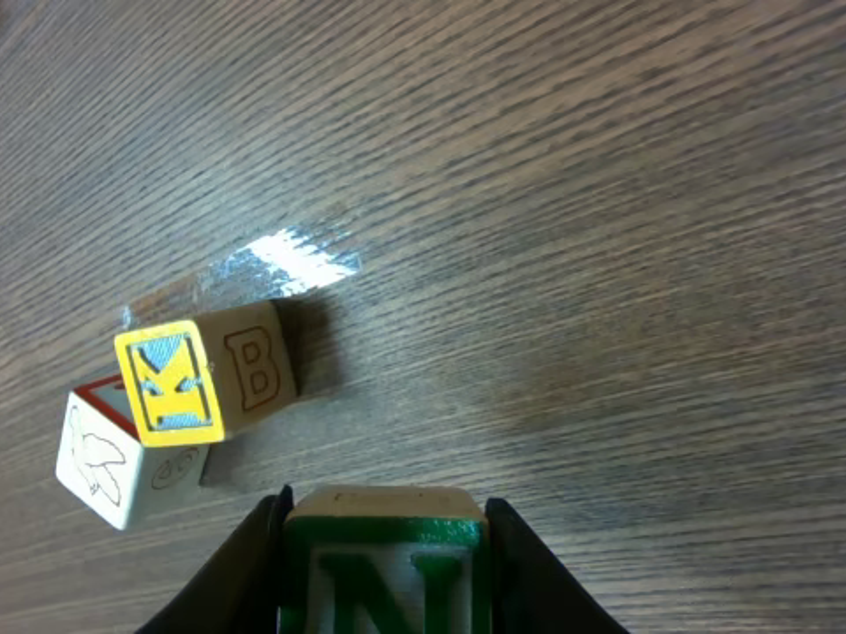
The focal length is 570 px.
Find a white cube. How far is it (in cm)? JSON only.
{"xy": [131, 478], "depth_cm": 14.9}
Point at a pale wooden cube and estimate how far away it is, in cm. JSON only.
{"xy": [205, 363], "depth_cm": 13.0}
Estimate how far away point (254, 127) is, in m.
0.15
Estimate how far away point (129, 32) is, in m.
0.16
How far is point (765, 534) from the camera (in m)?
0.11
